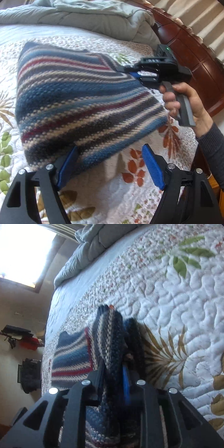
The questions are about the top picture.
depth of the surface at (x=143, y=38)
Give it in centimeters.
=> 61.3 cm
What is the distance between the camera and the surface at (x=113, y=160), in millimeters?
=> 166 mm
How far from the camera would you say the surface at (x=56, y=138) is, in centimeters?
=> 9.5 cm
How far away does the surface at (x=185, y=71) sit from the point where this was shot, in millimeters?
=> 196 mm
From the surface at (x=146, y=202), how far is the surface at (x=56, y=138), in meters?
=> 0.204 m
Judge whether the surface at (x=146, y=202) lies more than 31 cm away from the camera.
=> Nope
